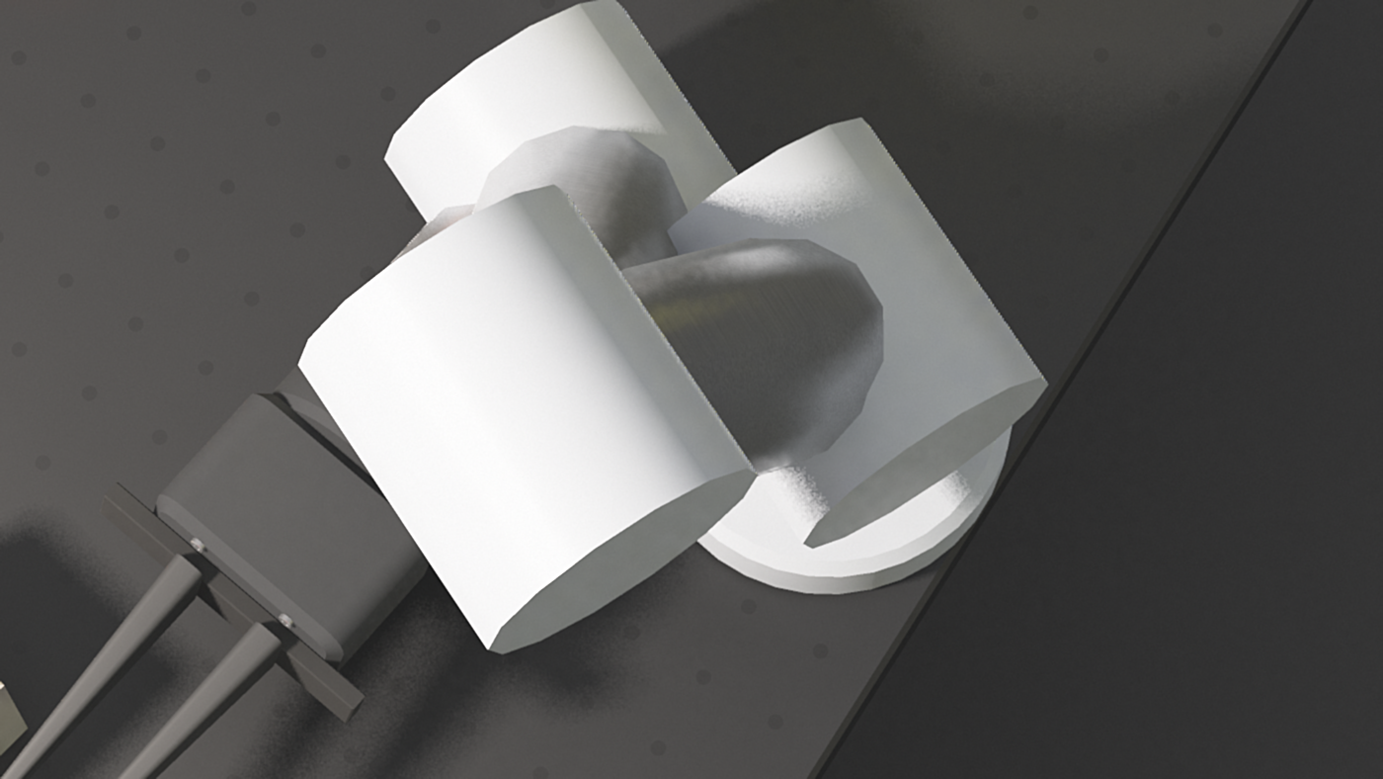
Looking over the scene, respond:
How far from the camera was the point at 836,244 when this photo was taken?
180.0 centimetres

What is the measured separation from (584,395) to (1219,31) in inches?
15.69

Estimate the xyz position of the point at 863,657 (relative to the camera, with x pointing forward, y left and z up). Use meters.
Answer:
(1.928, -0.053, -0.082)

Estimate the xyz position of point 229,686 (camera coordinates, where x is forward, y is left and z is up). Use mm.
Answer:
(1822, 134, -86)

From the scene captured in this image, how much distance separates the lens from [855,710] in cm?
192.6

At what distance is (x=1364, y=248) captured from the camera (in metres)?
2.710

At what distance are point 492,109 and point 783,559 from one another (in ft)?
0.542

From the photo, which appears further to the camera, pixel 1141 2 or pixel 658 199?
pixel 1141 2

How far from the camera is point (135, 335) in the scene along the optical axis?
194.9 cm

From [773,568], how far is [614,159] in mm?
151

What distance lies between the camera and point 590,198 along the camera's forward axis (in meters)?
1.784

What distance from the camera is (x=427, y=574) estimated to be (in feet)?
6.341

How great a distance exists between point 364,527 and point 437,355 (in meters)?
0.192

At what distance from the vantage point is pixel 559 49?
1864 millimetres

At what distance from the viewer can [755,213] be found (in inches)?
70.93

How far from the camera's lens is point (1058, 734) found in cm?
266.1

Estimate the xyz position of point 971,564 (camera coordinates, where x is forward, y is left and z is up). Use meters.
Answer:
(2.678, -0.120, -0.075)

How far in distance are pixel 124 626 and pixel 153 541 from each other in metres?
0.029

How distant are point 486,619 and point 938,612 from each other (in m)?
1.026

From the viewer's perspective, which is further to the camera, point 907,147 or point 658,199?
point 907,147
